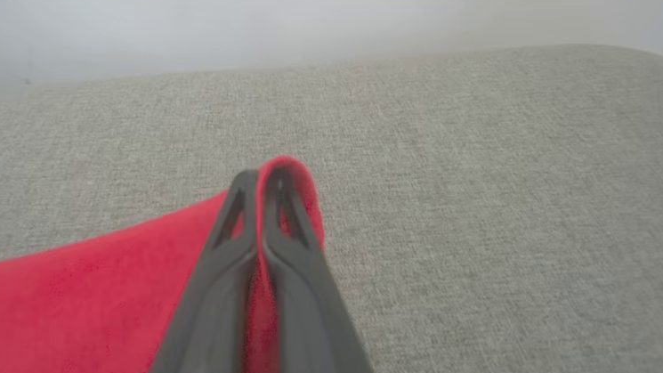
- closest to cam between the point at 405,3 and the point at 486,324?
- the point at 486,324
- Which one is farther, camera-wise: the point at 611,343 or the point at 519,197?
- the point at 519,197
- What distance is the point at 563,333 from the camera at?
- 0.149 meters
